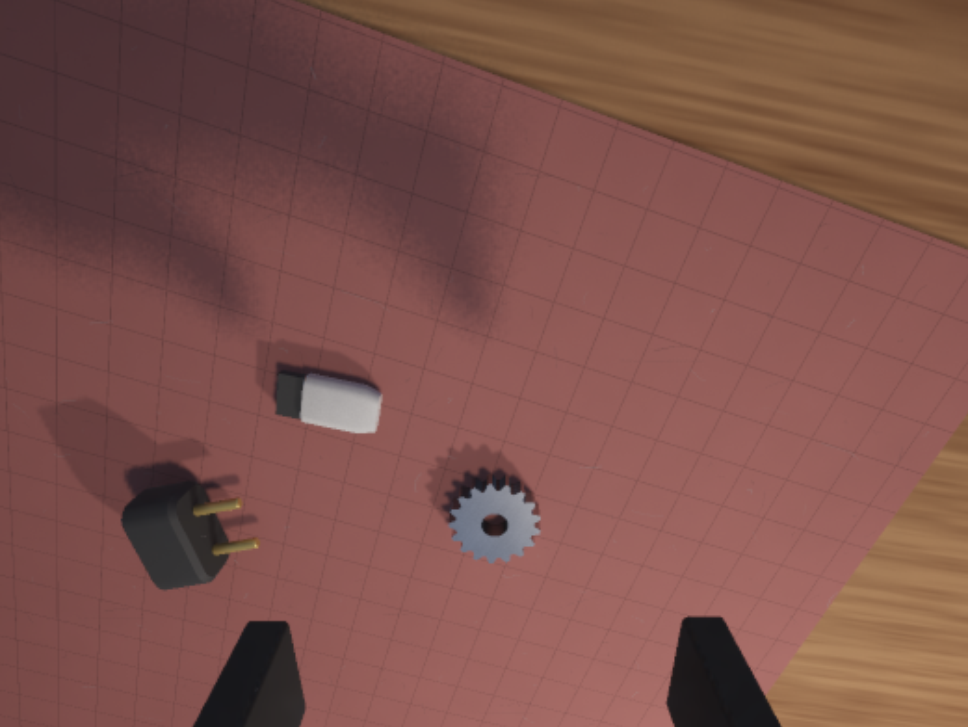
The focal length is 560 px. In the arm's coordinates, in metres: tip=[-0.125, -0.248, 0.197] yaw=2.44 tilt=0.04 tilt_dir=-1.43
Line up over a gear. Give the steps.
Gear: at (487, 532)
Where the gripper would land: (493, 414)
Gap right in the picture ≈ -0.002 m
Gap up in the picture ≈ -0.049 m
Picture right, in the arm's axes = (cos(yaw), sin(yaw)) = (cos(2.44), sin(2.44)) = (-0.764, 0.645)
Picture up, in the arm's axes = (-sin(yaw), cos(yaw)) = (-0.645, -0.764)
Move = gap right × picture right + gap up × picture up = -0.002 × (-0.764, 0.645) + (-0.049) × (-0.645, -0.764) = (0.033, 0.036) m
Target = tip + move = (-0.125, -0.248) + (0.033, 0.036) = (-0.092, -0.212) m
Distance to move = √(0.033² + 0.036²) = 0.049 m
Lined up to begin with (within 0.02 m)? 0.049 ≥ 0.02, so no
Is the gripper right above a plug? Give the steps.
Plug: at (327, 402)
Where the gripper would land: (493, 414)
Gap right in the picture ≈ -0.060 m
Gap up in the picture ≈ 0.008 m
Picture right, in the arm's axes = (cos(yaw), sin(yaw)) = (cos(2.44), sin(2.44)) = (-0.764, 0.645)
Picture up, in the arm's axes = (-sin(yaw), cos(yaw)) = (-0.645, -0.764)
Move = gap right × picture right + gap up × picture up = -0.060 × (-0.764, 0.645) + 0.008 × (-0.645, -0.764) = (0.041, -0.045) m
Target = tip + move = (-0.125, -0.248) + (0.041, -0.045) = (-0.084, -0.293) m
Distance to move = √(0.041² + (-0.045)²) = 0.061 m
Lined up (within 0.02 m)? 0.061 ≥ 0.02, so no
